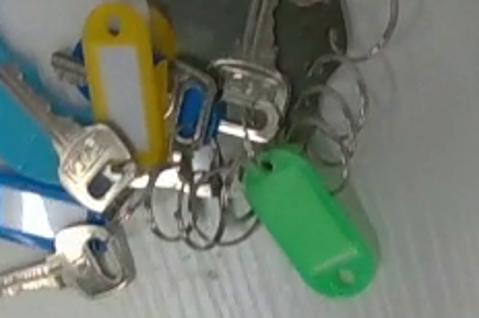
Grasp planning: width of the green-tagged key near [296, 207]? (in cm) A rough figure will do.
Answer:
2 cm
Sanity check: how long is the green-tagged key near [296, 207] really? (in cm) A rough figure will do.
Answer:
5 cm
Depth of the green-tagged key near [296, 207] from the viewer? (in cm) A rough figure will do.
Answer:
22 cm
